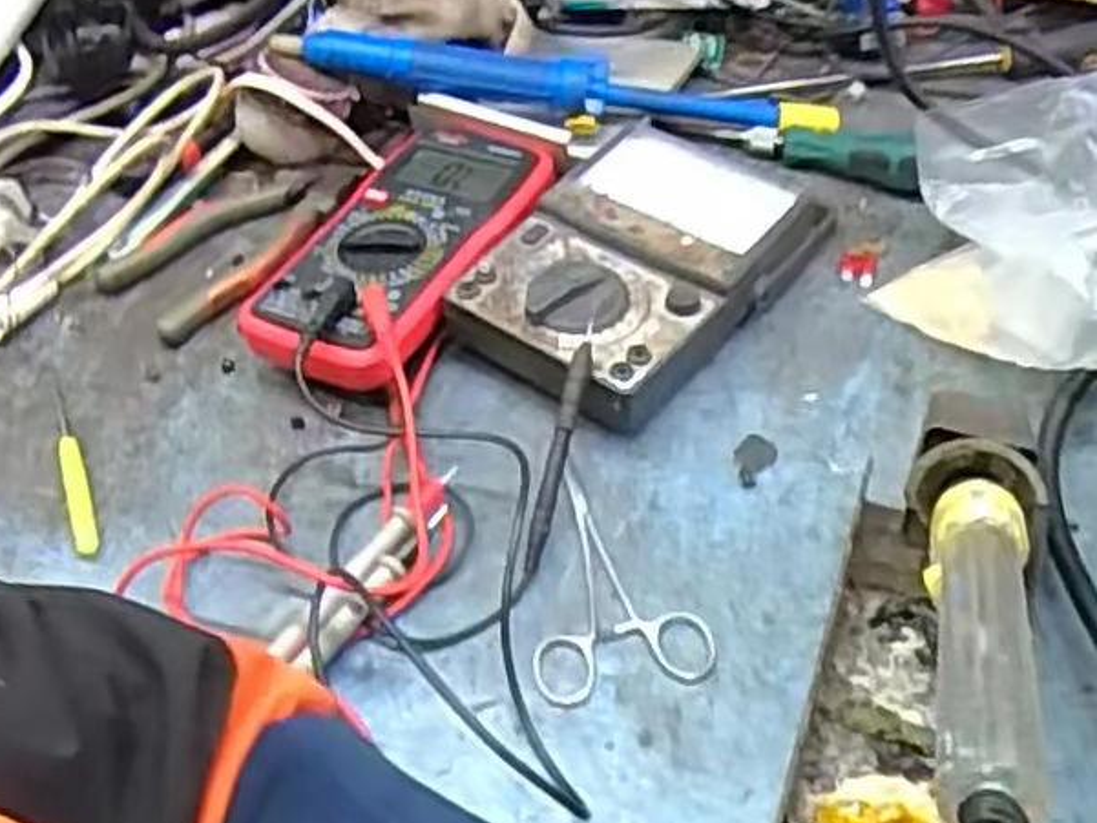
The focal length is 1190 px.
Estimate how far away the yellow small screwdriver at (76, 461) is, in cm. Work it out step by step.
Edges: (57, 384), (89, 559)
Actual size parallel to the image plane ≈ 8.3 cm
Apparent size = sqrt((89 - 57)^2 + (559 - 384)^2) = 178 px
Depth = focal length * actual size / apparent size = 1190 * 8.3 / 178 = 55.5 cm
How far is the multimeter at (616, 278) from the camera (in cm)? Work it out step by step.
Edges: (524, 381), (749, 159)
Actual size parallel to the image plane ≈ 15.9 cm
Apparent size = sqrt((749 - 524)^2 + (381 - 159)^2) = 316 px
Depth = focal length * actual size / apparent size = 1190 * 15.9 / 316 = 59.9 cm
